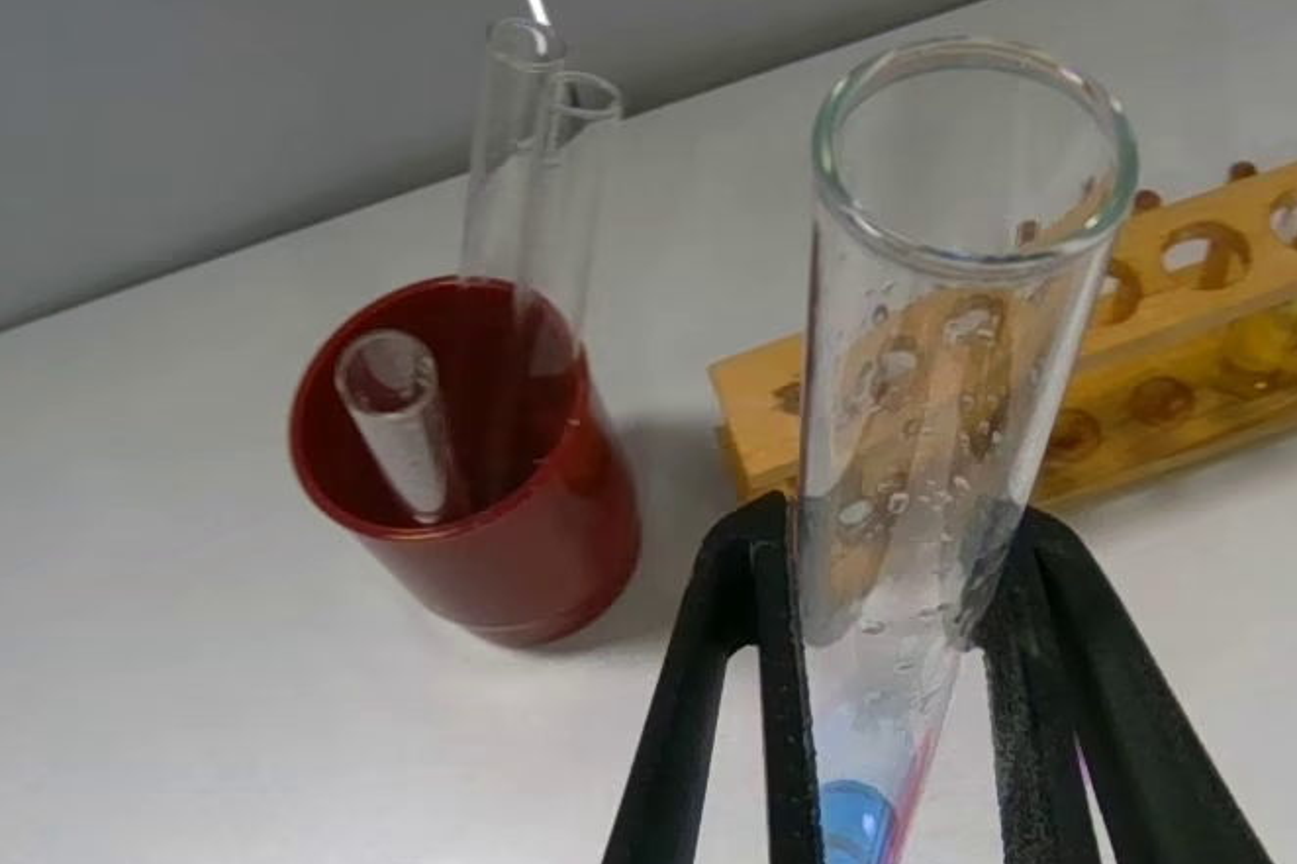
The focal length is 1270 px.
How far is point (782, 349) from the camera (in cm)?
32.5
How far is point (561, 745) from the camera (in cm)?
38.3
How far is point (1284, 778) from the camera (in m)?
0.350
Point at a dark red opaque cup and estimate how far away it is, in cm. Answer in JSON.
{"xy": [516, 567], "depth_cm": 34.3}
